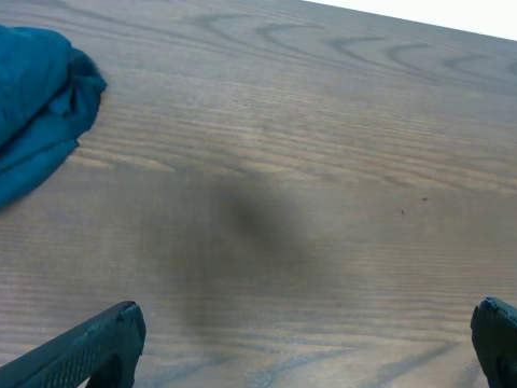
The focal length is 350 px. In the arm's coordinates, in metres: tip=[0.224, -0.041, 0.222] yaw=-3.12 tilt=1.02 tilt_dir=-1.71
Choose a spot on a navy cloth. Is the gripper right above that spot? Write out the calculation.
Navy cloth: at (32, 81)
Spot straight below the gripper: (238, 375)
Gap right in the image ≈ -0.202 m
Gap up in the image ≈ 0.210 m
Image right, in the arm's axes = (cos(yaw), sin(yaw)) = (cos(-3.12), sin(-3.12)) = (-1.000, -0.022)
Image up, in the arm's axes = (-sin(yaw), cos(yaw)) = (0.022, -1.000)
Move = gap right × image right + gap up × image up = -0.202 × (-1.000, -0.022) + 0.210 × (0.022, -1.000) = (0.207, -0.206) m
New position = tip + move = (0.224, -0.041) + (0.207, -0.206) = (0.431, -0.247) m
Distance to move = √(0.207² + (-0.206)²) = 0.292 m
Lined up (within 0.02 m)? 0.292 ≥ 0.02, so no
